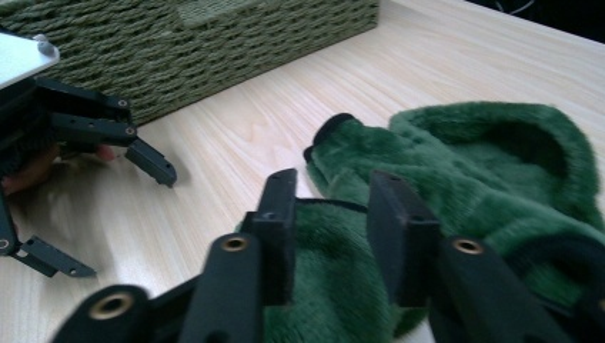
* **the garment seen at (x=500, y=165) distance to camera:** 21.8 centimetres
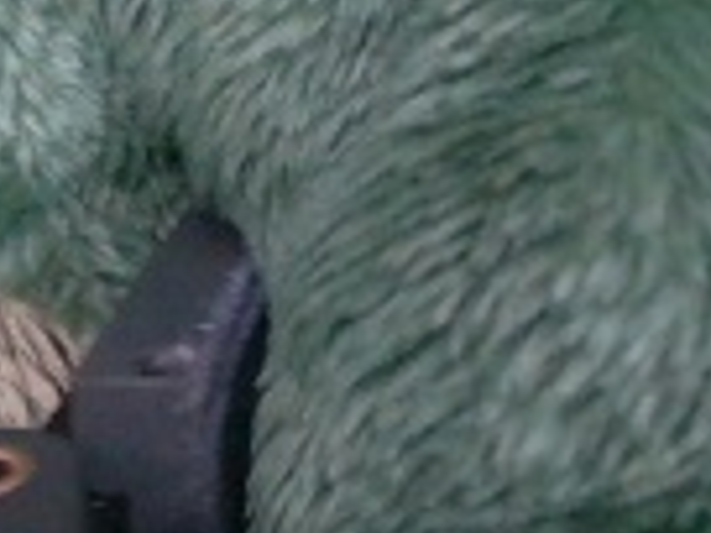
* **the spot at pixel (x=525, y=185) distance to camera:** 6.8 centimetres
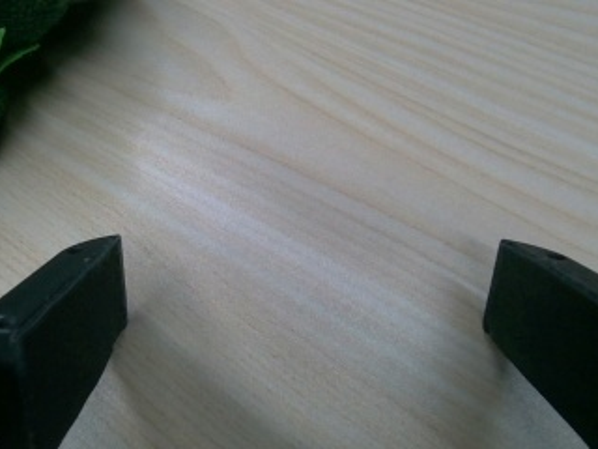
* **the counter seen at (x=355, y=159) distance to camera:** 12.5 centimetres
